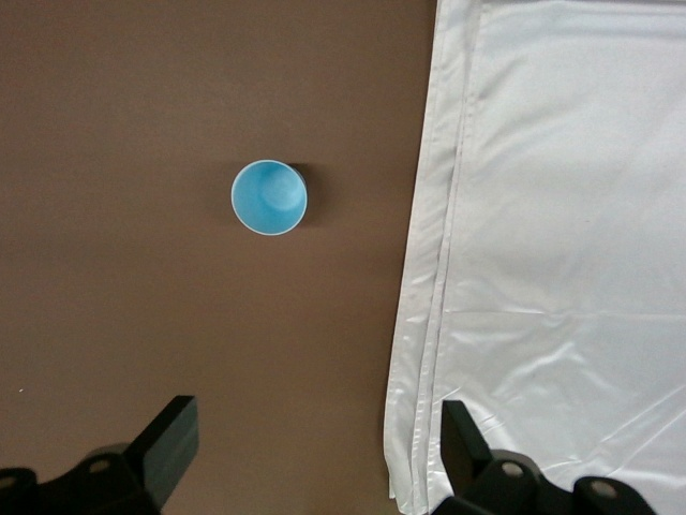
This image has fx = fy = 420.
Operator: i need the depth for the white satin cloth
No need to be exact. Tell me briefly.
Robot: About 524 mm.
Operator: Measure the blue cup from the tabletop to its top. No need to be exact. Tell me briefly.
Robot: I'd say 62 mm.
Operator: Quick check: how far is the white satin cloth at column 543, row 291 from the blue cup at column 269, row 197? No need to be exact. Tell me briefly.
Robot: ~361 mm
